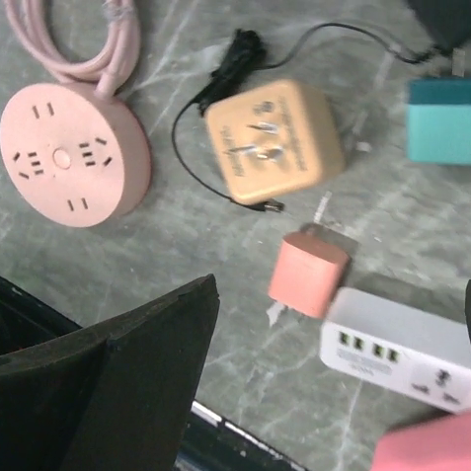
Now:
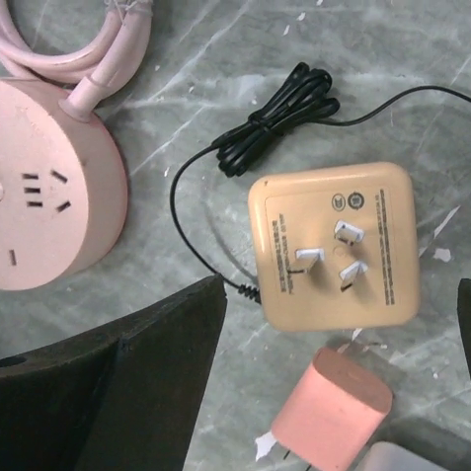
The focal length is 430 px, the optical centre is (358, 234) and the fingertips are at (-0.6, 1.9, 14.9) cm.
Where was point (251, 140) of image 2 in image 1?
[214, 90]
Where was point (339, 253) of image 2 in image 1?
[264, 143]
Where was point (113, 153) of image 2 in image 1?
[133, 122]
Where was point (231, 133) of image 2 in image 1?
[203, 89]
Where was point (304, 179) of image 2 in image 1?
[234, 100]
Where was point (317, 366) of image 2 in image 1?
[289, 243]
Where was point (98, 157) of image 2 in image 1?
[122, 124]
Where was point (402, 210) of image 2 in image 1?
[299, 106]
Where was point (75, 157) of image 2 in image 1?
[107, 126]
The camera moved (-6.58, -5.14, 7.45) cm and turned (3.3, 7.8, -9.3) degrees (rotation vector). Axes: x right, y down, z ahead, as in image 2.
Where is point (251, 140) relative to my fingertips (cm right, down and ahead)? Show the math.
In image 1: (214, 90)
Lens distortion: small
Without the rotation = (214, 90) rotated by (-3.3, -7.8, 9.3) degrees = (174, 83)
Parallax in x = 174 − 251 = -77 px
Pixels from centre = 174 − 358 = -184 px
Depth = (focal length × move right − pixels from centre × move ahead) / parallax = (430 × (-6.58) − (-184) × 7.45) / (-77) = (-2829.4 − (-1370.8)) / (-77) = -1458.6 / (-77) = 18.9 cm
Right of the camera = (x − centre x) × depth / focal length = (251 − 358) × 18.9 / 430 = -4.7 cm
Down from the camera = (y − centre y) × depth / focal length = (140 − 234) × 18.9 / 430 = -4.1 cm
From the fingertips = (right, down, depth) − fingertips = (-4.7, -4.1, 18.9) − (-0.6, 1.9, 14.9) = (-4.1, -6.0, 4.0) cm
Is that point where the fingertips would close? no
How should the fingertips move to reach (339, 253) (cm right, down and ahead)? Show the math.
In image 1: (264, 143)
Lens distortion: small
Without the rotation = (264, 143) rotated by (-3.3, -7.8, 9.3) degrees = (217, 146)
Parallax in x = 217 − 339 = -122 px
Pixels from centre = 217 − 358 = -141 px
Depth = (focal length × move right − pixels from centre × move ahead) / parallax = (430 × (-6.58) − (-141) × 7.45) / (-122) = (-2829.4 − (-1050.45)) / (-122) = -1778.95 / (-122) = 14.6 cm
Right of the camera = (x − centre x) × depth / focal length = (339 − 358) × 14.6 / 430 = -0.6 cm
Down from the camera = (y − centre y) × depth / focal length = (253 − 234) × 14.6 / 430 = 0.6 cm
From the fingertips = (right, down, depth) − fingertips = (-0.6, 0.6, 14.6) − (-0.6, 1.9, 14.9) = (0.0, -1.3, -0.3) cm
Is that point where the fingertips would close? maybe
